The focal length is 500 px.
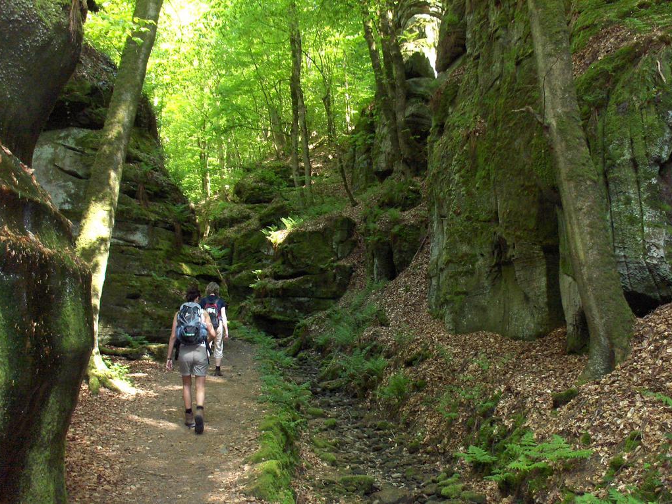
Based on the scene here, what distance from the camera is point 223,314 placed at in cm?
1082

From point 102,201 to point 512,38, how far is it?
9.14m

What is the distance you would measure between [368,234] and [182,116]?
19874mm

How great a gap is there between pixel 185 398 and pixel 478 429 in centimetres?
451

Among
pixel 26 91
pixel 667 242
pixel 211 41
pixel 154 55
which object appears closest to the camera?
pixel 26 91

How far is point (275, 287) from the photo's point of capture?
66.7 ft

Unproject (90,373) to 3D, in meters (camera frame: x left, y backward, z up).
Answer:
(4.19, -8.53, -2.07)

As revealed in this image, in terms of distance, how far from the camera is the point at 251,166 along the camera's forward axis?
3409 cm

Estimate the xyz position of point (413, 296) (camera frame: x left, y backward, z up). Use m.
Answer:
(-2.29, -14.78, -1.30)

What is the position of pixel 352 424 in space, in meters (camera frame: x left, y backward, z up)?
(-0.34, -10.14, -3.50)

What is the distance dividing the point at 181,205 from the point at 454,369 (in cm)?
963

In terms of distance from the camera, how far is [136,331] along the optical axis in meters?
12.0

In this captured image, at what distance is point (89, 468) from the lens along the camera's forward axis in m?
5.54

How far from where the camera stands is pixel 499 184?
33.8ft

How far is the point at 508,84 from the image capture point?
10411mm

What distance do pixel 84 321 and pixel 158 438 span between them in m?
3.10

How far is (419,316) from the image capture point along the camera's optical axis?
13464 mm

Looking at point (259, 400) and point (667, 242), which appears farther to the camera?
point (259, 400)

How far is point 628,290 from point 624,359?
1.24 metres

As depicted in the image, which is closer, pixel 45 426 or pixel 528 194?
pixel 45 426

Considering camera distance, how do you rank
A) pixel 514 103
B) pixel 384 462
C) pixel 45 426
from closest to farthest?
pixel 45 426, pixel 384 462, pixel 514 103

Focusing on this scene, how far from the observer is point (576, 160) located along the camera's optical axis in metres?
6.90

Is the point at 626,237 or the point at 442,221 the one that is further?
the point at 442,221
